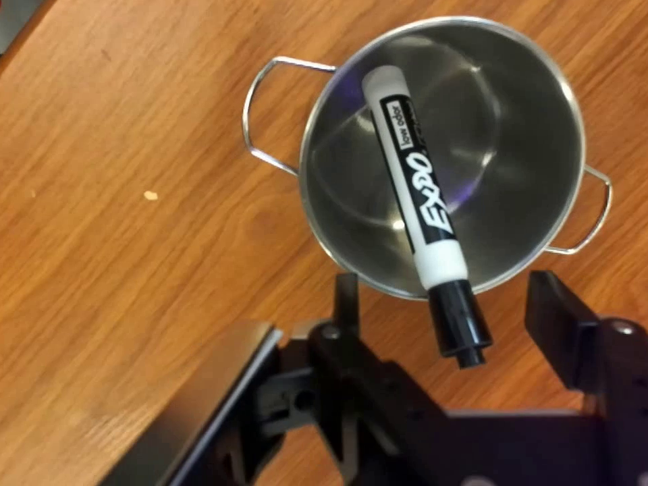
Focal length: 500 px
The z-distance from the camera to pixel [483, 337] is 15.0 cm.
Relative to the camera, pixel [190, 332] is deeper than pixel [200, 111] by 3.4 cm.
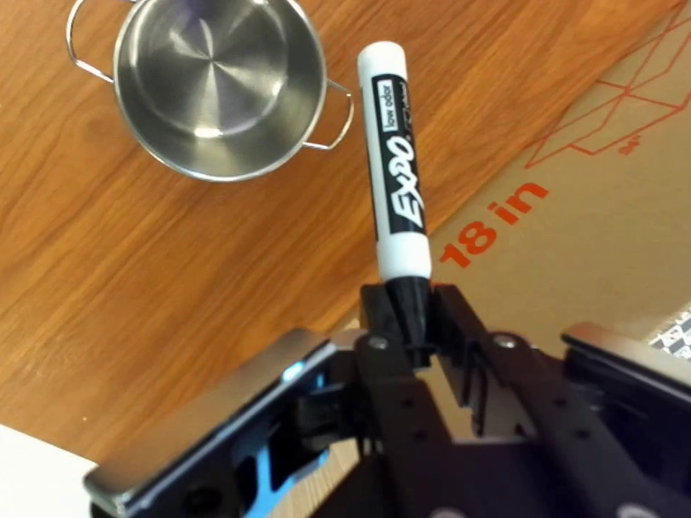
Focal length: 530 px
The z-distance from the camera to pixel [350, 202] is 35.5 cm.
